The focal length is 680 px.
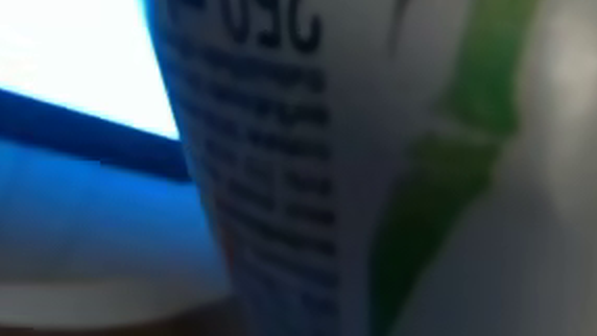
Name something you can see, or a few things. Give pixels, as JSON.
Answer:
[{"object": "white-and-green packet", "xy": [456, 157]}]

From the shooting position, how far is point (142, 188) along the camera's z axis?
165 millimetres

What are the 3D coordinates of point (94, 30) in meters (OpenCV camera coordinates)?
(-0.044, -0.031, 0.162)

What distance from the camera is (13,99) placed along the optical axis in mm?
152

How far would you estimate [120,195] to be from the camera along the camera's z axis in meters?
0.162

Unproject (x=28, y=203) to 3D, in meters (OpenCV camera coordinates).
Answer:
(-0.054, 0.007, 0.152)

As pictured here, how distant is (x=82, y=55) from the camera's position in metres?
0.160

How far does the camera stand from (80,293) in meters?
0.157

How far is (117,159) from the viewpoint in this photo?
162 millimetres

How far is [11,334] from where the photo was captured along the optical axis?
15.0 cm

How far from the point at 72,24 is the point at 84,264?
0.052 metres

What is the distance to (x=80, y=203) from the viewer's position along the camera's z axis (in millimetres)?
157
